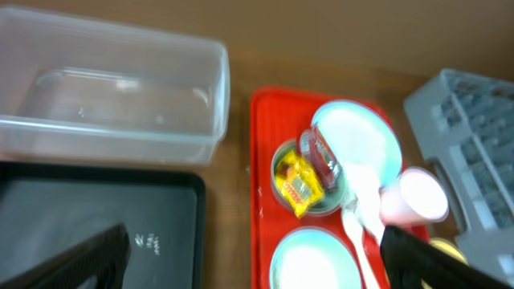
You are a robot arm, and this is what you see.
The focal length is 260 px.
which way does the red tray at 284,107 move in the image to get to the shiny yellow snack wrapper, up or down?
down

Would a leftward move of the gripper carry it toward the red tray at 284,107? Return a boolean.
false

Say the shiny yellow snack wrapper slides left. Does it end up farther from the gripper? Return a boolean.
false

